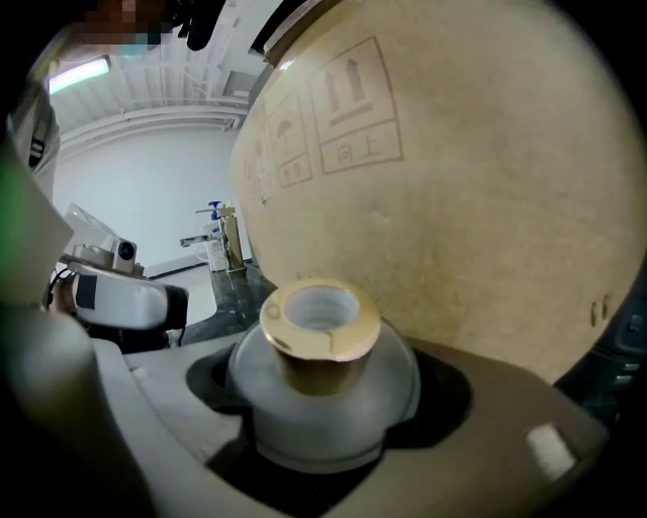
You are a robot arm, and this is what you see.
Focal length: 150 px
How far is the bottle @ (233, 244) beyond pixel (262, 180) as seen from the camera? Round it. It's 0.22 m farther away.
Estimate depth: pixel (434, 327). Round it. Pixel (434, 327) sits about 0.08 m away.
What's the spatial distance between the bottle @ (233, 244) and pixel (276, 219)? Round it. About 0.29 m apart.
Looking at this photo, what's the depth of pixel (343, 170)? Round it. Maybe 0.08 m.
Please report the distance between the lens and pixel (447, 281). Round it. Around 0.06 m.
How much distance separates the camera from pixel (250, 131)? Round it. It's 0.15 m away.
